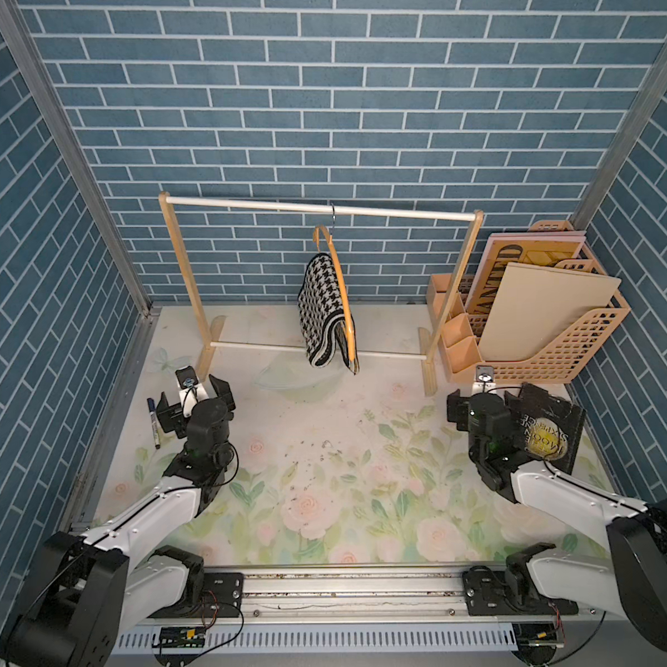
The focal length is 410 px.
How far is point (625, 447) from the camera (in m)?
0.906
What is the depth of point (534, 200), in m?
1.014
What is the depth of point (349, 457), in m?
0.931
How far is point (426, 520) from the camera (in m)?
0.845
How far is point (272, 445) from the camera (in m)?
0.944
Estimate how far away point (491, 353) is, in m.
1.012
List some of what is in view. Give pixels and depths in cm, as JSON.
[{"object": "beige board in organizer", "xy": [536, 300], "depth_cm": 92.8}, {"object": "pink book in organizer", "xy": [501, 249], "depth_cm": 97.3}]
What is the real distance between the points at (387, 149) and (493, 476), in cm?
70.4
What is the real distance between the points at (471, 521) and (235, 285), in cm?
86.8
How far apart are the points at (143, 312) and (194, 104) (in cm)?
65.5
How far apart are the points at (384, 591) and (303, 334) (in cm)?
55.8
